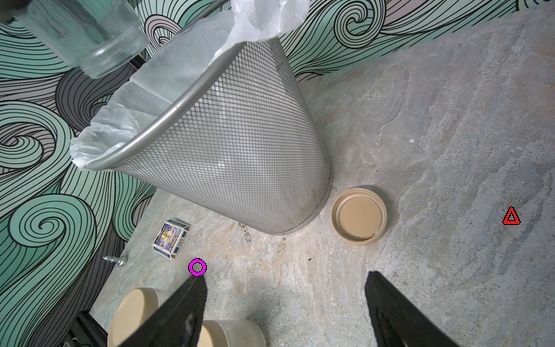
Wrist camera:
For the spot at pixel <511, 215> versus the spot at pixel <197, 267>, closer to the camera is the spot at pixel <511, 215>.
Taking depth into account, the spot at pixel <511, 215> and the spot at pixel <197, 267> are 52.7 centimeters apart.
